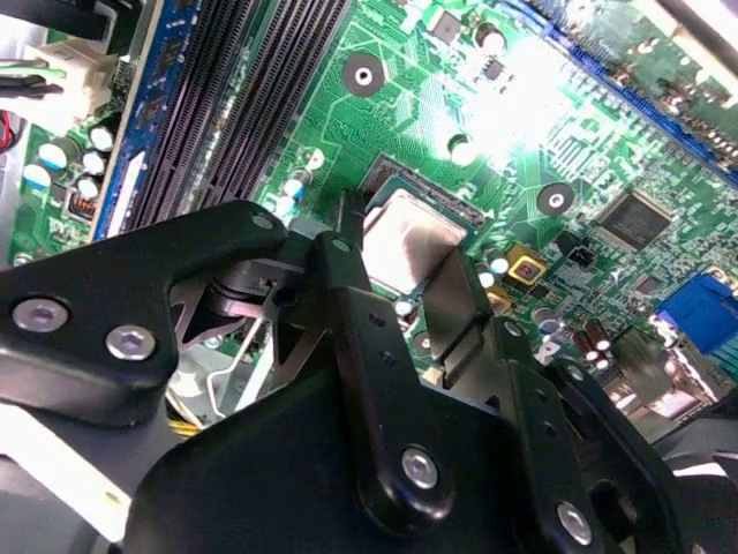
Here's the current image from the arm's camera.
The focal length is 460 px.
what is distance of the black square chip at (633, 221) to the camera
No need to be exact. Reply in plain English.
The camera sees the black square chip at (633, 221) at a depth of 16cm.
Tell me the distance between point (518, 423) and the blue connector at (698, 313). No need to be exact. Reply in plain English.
As the crow flies, point (518, 423) to the blue connector at (698, 313) is 12cm.
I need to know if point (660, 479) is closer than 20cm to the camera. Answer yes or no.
Yes.
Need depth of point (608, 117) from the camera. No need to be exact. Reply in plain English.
From where the picture was taken, point (608, 117) is about 14cm away.
